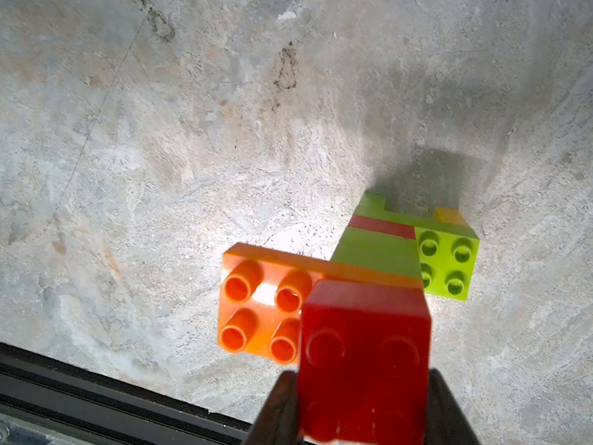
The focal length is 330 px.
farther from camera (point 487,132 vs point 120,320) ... point 120,320
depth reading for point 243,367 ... 11.0 inches
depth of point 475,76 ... 7.2 inches
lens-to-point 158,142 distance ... 9.7 inches
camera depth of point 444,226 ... 7.0 inches
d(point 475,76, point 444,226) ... 3.5 inches
